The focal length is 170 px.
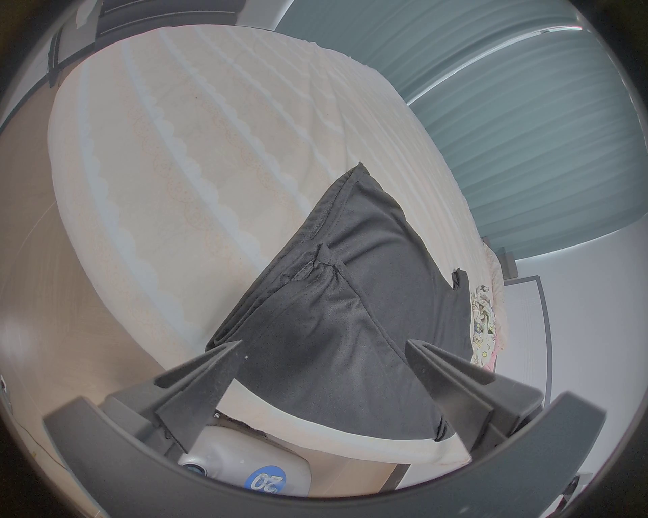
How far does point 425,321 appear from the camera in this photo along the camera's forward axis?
275mm

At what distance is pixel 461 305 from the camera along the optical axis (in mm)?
412

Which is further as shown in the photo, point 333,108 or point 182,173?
point 333,108

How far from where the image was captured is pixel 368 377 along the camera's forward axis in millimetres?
170

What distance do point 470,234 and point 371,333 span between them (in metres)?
1.00

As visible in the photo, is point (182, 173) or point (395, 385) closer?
point (182, 173)

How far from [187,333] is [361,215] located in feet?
0.70

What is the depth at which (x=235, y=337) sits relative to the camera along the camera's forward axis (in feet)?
0.36

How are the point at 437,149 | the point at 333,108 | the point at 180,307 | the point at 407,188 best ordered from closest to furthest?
the point at 180,307
the point at 333,108
the point at 407,188
the point at 437,149

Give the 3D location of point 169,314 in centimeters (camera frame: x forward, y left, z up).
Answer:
(9.5, 10.7, -3.9)

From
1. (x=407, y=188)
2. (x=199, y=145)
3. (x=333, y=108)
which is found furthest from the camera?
(x=407, y=188)

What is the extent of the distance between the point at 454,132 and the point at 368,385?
1696mm

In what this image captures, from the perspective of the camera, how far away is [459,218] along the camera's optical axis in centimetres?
67.3

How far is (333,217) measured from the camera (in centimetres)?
19.0

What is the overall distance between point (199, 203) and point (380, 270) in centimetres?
21.2

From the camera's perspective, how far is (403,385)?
0.20 m

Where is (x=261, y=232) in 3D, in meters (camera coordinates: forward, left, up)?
(0.149, 0.054, 0.023)

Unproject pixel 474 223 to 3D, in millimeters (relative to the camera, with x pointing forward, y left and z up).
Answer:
(1022, -1105, 260)

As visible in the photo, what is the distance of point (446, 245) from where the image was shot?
435 mm

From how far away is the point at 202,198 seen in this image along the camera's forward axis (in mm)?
124

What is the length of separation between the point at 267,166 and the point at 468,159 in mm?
1673

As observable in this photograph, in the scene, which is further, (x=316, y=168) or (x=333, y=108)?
(x=333, y=108)

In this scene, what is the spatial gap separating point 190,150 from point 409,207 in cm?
37.3
